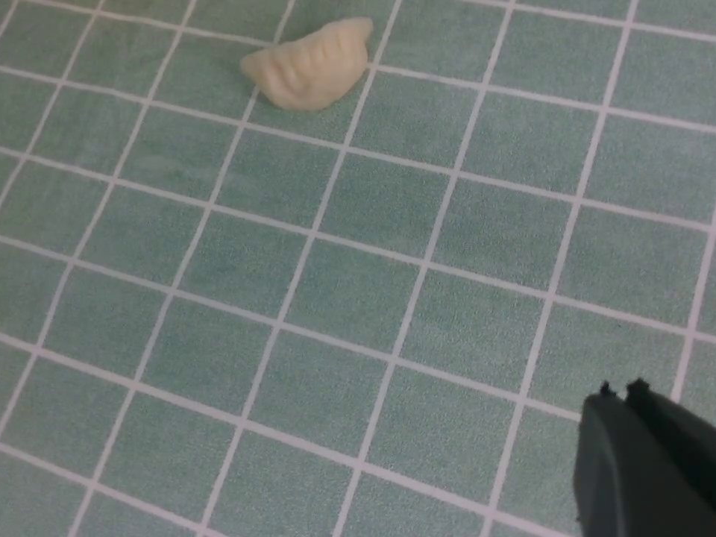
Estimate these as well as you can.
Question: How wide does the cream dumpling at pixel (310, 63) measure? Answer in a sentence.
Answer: To grasp the cream dumpling at pixel (310, 63), the gripper must open about 3.0 cm.

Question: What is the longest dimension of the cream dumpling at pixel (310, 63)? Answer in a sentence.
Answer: Measured along its longest side, the cream dumpling at pixel (310, 63) is about 5.0 cm.

